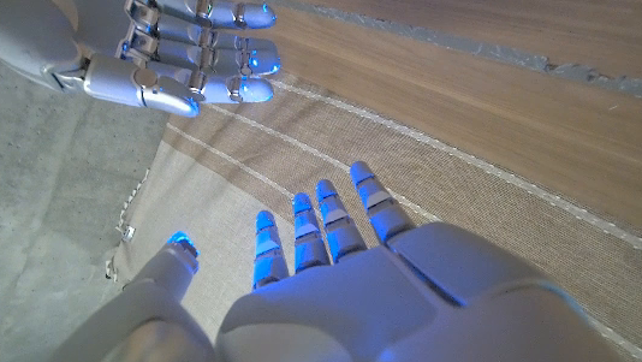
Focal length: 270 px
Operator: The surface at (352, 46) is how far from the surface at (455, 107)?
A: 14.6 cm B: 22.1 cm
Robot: A
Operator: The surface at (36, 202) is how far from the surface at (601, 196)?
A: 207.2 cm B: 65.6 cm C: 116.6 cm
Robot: C
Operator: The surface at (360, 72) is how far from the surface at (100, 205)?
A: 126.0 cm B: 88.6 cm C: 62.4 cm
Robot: B
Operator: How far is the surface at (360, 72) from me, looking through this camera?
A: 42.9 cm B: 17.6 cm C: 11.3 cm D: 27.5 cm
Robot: A
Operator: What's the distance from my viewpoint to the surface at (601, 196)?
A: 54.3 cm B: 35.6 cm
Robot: B
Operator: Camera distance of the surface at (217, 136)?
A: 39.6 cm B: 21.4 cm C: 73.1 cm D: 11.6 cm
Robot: C
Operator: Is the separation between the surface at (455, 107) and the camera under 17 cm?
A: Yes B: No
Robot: B
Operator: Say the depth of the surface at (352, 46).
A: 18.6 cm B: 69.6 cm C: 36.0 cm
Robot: C
